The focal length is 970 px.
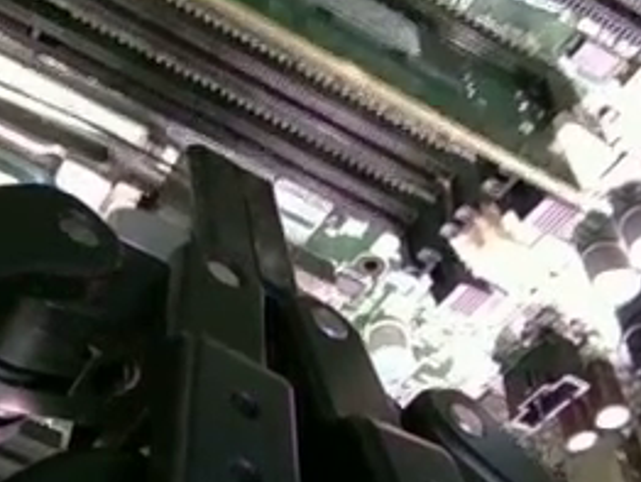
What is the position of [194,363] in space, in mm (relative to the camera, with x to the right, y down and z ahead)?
(-12, 12, 93)

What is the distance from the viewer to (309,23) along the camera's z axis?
0.126 metres

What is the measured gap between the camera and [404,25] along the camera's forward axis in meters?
0.142

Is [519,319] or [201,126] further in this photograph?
[519,319]

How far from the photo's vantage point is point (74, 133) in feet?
0.531

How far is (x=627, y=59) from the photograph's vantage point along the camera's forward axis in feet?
0.522

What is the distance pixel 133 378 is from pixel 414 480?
3.1 centimetres

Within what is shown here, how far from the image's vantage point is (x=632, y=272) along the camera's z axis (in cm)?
17.7

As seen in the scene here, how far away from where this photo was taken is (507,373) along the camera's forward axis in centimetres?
20.2

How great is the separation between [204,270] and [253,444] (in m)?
0.035

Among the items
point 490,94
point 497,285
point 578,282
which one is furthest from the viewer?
point 578,282

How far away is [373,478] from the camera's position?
0.095 meters

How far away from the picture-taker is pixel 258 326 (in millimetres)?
112

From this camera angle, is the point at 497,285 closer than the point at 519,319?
Yes

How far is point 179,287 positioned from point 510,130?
0.053 m

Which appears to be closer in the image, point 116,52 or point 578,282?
point 116,52

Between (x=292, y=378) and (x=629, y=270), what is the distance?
83mm

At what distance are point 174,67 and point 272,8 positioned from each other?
40mm

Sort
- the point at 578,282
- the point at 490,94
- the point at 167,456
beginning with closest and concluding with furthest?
the point at 167,456 < the point at 490,94 < the point at 578,282

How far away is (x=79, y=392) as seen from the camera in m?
0.107

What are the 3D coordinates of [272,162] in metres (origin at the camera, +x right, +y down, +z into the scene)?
(-0.008, -0.013, 0.163)

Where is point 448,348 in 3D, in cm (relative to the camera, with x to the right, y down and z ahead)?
(2.5, 2.1, 19.8)
